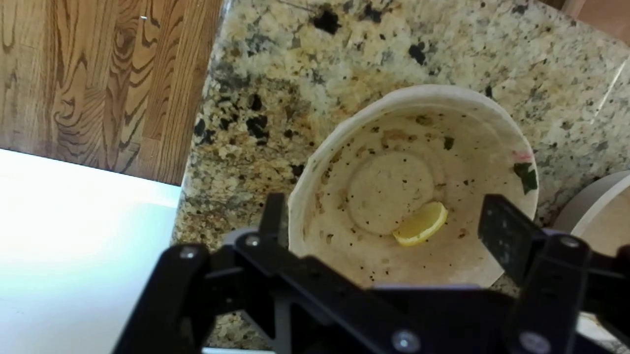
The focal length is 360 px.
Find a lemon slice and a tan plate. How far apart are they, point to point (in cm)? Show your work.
Lemon slice: pixel (421, 225), depth ≈ 33.3 cm
Tan plate: pixel (431, 145), depth ≈ 32.1 cm
Offset in the image plane ≈ 7.3 cm
Depth offset = 33.3 - 32.1 = 1.2 cm
Distance = √(offset in the image plane² + depth offset²) = √(7.3² + 1.2²) = 7.4 cm
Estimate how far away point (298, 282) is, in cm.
8.8
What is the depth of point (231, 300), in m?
0.12
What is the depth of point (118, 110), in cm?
124.4
